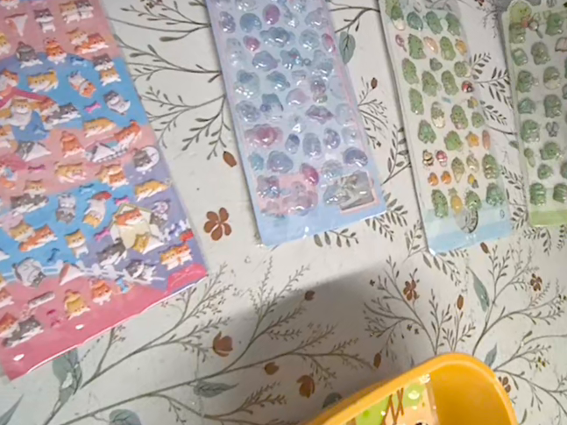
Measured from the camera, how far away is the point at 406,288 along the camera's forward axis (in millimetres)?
406

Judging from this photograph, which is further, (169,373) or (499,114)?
(499,114)

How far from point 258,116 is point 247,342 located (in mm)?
123

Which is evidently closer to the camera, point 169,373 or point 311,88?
point 169,373

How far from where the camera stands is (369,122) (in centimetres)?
41.7

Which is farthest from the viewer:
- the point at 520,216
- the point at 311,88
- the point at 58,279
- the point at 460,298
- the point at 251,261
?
the point at 520,216

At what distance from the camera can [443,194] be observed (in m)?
0.44

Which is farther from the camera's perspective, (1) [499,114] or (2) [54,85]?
(1) [499,114]

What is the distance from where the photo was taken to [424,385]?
1.181 ft

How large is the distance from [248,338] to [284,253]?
49mm

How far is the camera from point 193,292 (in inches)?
13.28

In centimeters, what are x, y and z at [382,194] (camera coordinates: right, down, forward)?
(7.1, -1.2, 41.1)

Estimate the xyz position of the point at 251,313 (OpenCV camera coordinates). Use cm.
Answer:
(-1.3, 5.0, 35.0)

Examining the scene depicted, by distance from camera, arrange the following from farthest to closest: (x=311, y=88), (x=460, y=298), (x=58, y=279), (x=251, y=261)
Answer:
(x=460, y=298)
(x=311, y=88)
(x=251, y=261)
(x=58, y=279)

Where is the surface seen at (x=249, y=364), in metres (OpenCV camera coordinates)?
(-0.014, 0.075, 0.345)

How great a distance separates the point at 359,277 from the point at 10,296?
19.0cm

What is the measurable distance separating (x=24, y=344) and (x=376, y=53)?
27.6 centimetres

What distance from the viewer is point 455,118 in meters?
0.46

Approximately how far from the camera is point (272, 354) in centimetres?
35.3

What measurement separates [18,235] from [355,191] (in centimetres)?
19.0

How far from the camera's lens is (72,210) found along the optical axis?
316 mm

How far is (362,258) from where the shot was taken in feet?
1.29

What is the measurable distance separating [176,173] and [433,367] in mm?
171
